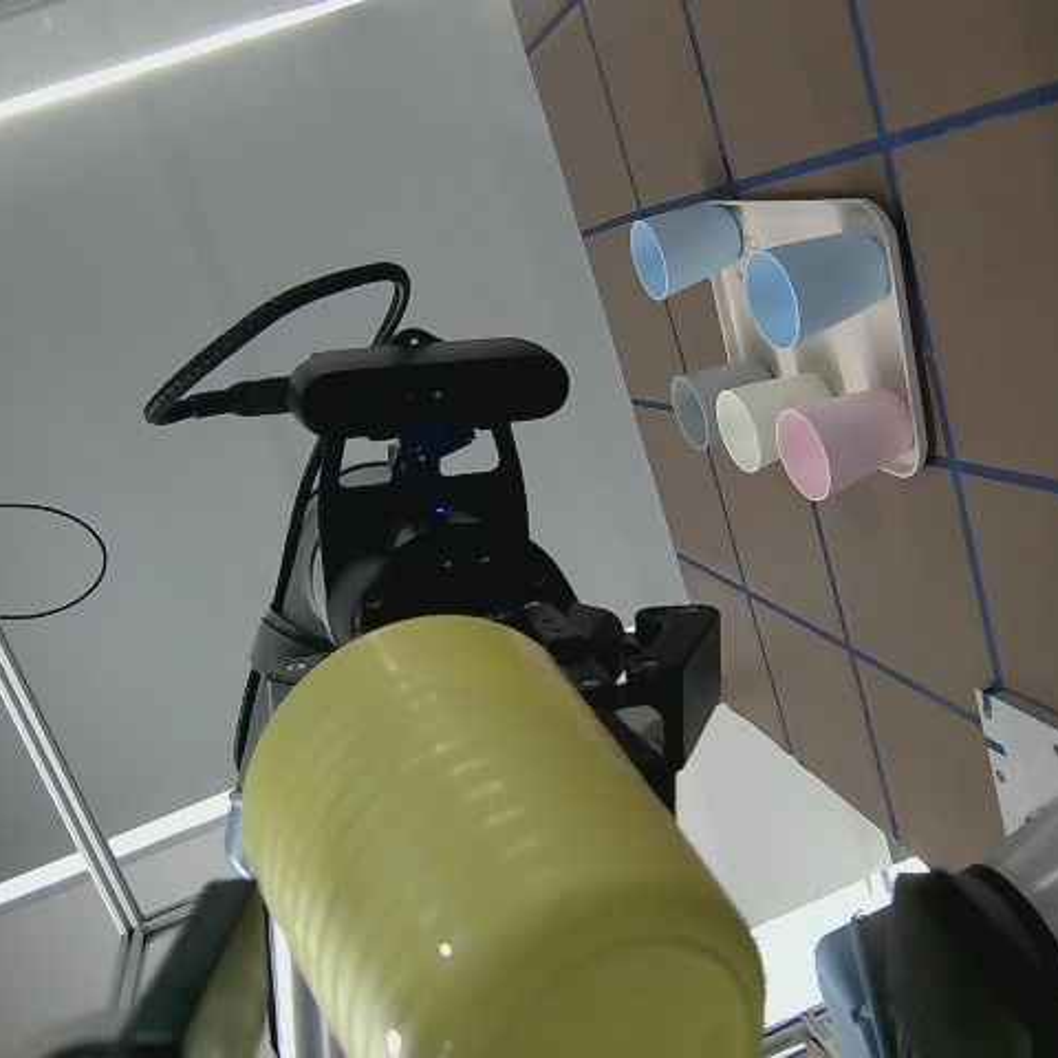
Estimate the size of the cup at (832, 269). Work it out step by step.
True size ≈ 10.3 cm
Edge pixels: (752, 310), (880, 246)
Size in the image = sqrt((880 - 752)^2 + (310 - 246)^2) = 143 px
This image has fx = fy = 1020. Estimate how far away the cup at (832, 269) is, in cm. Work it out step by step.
Distance from the camera = focal length * true size / size in the image = 1020 * 10.3 / 143 = 73.5 cm
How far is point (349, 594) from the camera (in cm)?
30.9
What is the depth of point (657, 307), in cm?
123.0
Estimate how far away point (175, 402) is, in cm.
37.5
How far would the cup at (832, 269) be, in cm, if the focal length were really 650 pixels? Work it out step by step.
Distance from the camera = focal length * true size / size in the image = 650 * 10.3 / 143 = 46.8 cm
